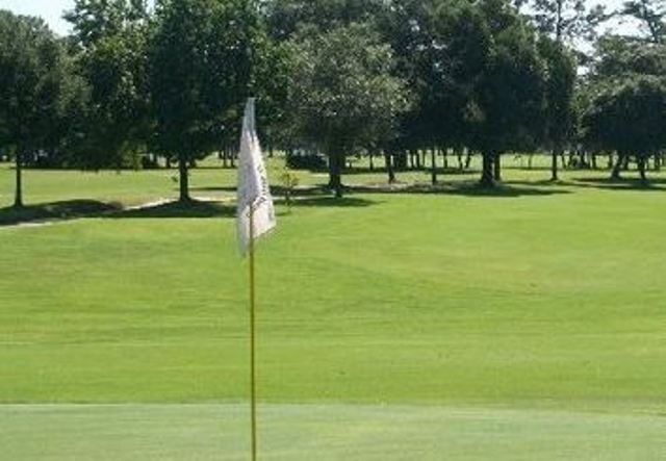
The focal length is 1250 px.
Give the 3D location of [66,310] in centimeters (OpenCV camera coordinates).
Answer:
(-742, 223, 3466)

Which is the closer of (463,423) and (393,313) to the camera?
(463,423)

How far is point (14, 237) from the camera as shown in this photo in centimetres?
4728

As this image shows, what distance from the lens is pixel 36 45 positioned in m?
60.6

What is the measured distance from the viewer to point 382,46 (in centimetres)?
7794

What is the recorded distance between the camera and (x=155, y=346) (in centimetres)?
2597

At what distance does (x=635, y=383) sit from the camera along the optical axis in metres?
19.3

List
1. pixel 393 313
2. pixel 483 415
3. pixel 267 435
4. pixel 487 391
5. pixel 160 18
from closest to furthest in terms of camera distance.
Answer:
pixel 267 435
pixel 483 415
pixel 487 391
pixel 393 313
pixel 160 18

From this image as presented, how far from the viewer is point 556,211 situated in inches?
2419

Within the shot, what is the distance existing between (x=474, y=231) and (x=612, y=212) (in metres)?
13.4

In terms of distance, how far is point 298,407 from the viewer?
15.5 m

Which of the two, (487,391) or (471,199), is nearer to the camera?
(487,391)

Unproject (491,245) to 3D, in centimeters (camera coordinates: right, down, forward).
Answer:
(611, 56, 4797)

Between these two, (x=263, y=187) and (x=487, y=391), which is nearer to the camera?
(x=263, y=187)

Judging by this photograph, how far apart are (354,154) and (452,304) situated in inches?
1740

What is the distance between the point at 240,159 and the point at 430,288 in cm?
2989

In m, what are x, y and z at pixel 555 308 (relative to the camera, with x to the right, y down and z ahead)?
(6.19, 2.18, 34.75)

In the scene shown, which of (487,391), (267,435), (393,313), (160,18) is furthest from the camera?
(160,18)

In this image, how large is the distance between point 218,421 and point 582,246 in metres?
36.8

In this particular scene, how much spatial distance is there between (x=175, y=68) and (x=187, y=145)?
13.4ft

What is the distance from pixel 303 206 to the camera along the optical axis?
62000 mm

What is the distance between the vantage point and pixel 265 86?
6788 cm

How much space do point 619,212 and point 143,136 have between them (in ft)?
83.0
